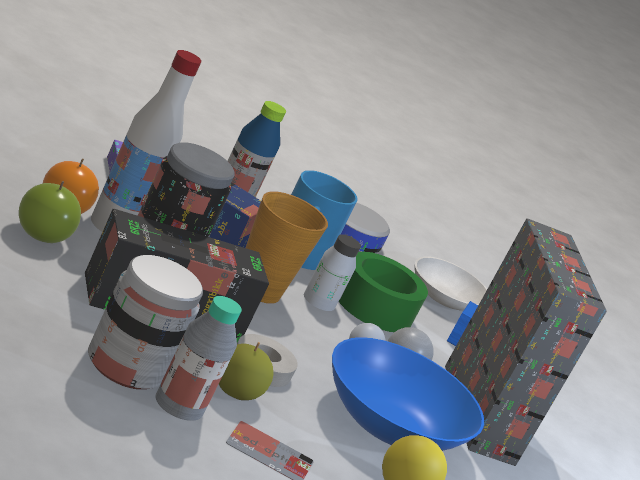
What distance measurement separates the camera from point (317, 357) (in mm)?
1936

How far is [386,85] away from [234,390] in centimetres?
124.7

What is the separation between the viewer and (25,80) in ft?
7.417

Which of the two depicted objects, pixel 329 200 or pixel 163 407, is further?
pixel 329 200

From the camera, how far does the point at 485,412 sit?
188.9 centimetres

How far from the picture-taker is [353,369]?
189.8 centimetres

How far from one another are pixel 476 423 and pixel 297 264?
287mm

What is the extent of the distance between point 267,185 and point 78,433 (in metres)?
0.771

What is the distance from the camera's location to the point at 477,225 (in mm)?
2518

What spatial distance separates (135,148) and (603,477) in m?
0.665

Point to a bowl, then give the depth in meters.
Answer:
(449, 283), 2.267 meters

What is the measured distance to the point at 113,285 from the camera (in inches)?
71.13

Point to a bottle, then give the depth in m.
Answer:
(147,142), 1.926 m

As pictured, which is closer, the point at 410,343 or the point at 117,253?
the point at 117,253

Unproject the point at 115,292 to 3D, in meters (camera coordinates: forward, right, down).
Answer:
(1.688, -0.203, 0.052)

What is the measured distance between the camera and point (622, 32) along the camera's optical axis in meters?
4.039

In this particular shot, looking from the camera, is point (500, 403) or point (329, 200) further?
point (329, 200)

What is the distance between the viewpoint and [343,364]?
74.10 inches

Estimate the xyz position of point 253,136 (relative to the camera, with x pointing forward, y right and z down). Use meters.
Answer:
(2.139, -0.084, -0.131)
